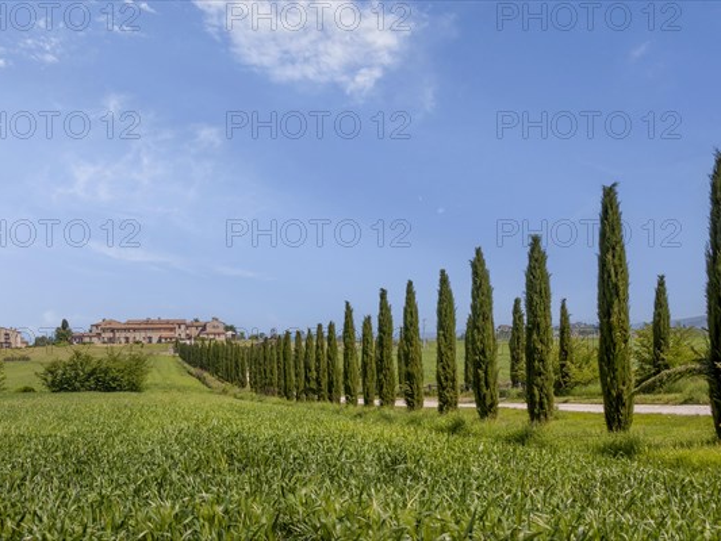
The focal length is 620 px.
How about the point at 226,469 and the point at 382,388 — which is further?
the point at 382,388

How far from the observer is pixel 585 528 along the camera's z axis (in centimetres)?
444

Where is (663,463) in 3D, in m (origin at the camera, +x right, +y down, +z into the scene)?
(5.35, 3.41, 10.88)

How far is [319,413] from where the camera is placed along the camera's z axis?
21275mm

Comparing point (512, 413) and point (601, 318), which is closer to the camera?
point (601, 318)

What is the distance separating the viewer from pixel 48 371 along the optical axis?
4907cm

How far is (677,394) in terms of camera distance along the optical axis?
29.7 m

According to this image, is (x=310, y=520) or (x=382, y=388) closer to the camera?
(x=310, y=520)

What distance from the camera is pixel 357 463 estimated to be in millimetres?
8093

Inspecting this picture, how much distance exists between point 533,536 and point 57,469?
7120 millimetres

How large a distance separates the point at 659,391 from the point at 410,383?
13.1m

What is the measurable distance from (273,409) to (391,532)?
19.4 m

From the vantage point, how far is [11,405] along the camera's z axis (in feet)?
93.9

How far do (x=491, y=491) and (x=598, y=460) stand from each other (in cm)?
505

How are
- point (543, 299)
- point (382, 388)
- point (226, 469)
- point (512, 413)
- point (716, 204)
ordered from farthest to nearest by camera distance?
point (382, 388), point (512, 413), point (543, 299), point (716, 204), point (226, 469)

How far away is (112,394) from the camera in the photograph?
40598 mm

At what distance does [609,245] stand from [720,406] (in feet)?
16.7

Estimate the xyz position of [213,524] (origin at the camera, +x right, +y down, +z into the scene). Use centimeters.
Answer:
(-114, 196, 475)

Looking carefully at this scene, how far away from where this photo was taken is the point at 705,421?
18.1 metres

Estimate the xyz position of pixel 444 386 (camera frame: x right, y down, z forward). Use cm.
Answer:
(339, 468, 2485)

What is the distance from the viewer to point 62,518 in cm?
499

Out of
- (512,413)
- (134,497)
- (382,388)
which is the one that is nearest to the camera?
(134,497)

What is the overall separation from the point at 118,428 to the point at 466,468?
9.58m
